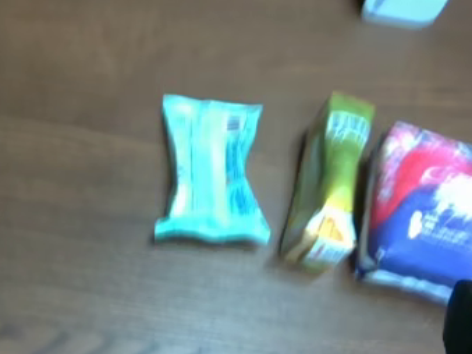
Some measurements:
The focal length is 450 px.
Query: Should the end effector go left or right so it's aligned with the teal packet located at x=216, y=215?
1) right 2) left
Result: 1) right
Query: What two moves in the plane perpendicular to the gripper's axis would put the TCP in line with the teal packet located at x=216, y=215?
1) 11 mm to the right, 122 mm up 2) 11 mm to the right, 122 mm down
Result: 2) 11 mm to the right, 122 mm down
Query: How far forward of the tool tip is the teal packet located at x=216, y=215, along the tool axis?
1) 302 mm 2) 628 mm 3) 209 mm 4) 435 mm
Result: 3) 209 mm
